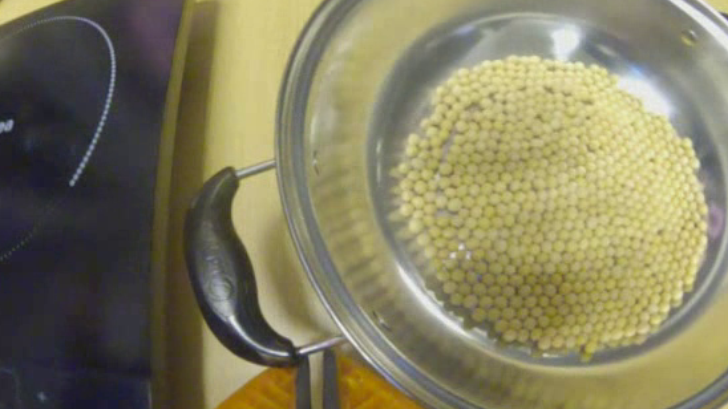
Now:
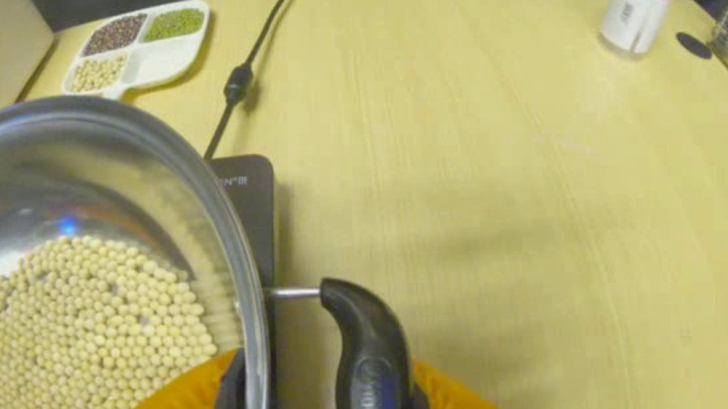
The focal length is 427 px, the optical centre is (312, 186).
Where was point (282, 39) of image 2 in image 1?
out of view
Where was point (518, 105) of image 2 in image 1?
out of view
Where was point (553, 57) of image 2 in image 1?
out of view
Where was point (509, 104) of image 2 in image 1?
out of view
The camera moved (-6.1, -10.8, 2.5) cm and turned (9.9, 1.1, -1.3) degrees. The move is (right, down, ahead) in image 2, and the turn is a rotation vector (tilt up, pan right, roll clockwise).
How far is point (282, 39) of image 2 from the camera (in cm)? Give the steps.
In image 1: out of view, so can't triangulate
Estimated depth ~ 41.0 cm
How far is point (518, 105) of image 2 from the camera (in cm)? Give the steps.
In image 1: out of view, so can't triangulate
Estimated depth ~ 32.3 cm
